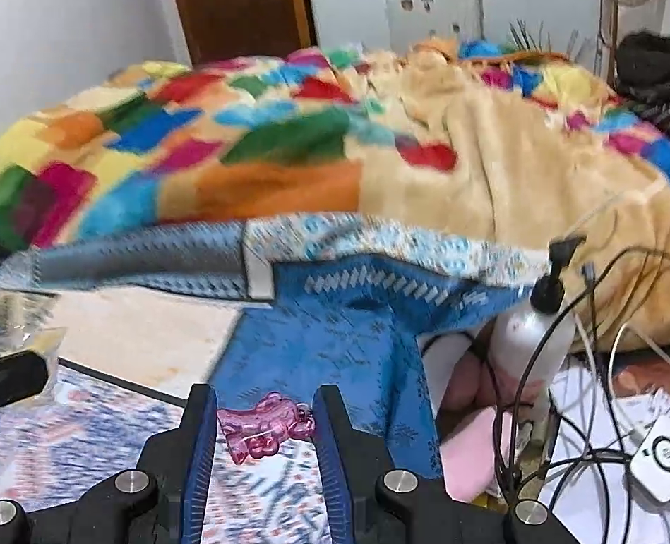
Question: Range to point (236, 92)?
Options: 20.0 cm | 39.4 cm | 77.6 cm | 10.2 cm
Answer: 77.6 cm

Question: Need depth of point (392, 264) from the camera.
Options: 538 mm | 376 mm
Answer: 376 mm

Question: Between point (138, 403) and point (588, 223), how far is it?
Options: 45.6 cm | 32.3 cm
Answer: 45.6 cm

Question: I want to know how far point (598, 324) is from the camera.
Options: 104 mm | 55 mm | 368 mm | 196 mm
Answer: 368 mm

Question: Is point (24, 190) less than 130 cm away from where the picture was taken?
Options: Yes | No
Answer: Yes

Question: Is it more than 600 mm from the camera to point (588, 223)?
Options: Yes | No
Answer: No

